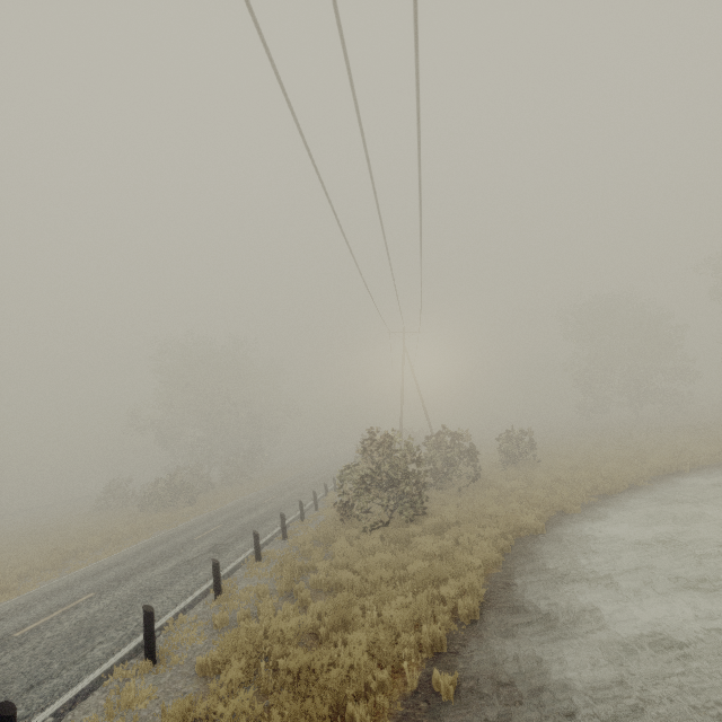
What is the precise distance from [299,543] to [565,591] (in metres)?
8.49

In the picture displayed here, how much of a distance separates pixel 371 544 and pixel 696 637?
7.51 meters

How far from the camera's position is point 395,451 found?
14.1 metres

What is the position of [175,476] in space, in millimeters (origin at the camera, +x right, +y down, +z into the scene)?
(-14900, 9284, 28984)

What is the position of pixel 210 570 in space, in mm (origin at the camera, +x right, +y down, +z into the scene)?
(-4807, 6680, 11523)

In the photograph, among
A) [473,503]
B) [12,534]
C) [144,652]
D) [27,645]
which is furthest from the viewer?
[12,534]

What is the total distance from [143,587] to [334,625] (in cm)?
706

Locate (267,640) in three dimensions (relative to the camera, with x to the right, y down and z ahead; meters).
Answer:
(-1.74, 5.23, 6.76)

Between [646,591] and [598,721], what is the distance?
398 cm

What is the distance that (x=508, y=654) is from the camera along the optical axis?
6070mm

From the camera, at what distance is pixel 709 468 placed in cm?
1600

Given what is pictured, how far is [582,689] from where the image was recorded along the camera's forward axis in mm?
5152

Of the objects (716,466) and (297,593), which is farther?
(716,466)

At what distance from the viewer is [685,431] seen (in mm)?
23969

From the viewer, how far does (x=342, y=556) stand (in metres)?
11.0

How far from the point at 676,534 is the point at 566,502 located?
3.74m

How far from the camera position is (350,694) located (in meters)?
5.18

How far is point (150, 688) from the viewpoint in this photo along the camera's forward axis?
6105 mm

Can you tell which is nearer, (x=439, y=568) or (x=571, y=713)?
(x=571, y=713)

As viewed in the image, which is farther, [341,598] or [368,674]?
[341,598]

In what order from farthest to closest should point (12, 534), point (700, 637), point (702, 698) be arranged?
point (12, 534)
point (700, 637)
point (702, 698)

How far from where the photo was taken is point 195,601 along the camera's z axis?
9.47 meters
